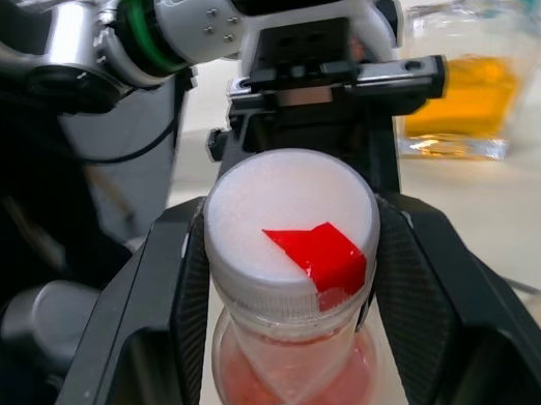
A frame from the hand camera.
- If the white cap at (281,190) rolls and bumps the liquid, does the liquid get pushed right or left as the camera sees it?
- Right
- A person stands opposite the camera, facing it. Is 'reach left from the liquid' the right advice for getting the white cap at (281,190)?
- No
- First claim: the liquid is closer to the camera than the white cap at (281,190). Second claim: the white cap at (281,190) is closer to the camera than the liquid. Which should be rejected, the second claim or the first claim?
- The first claim
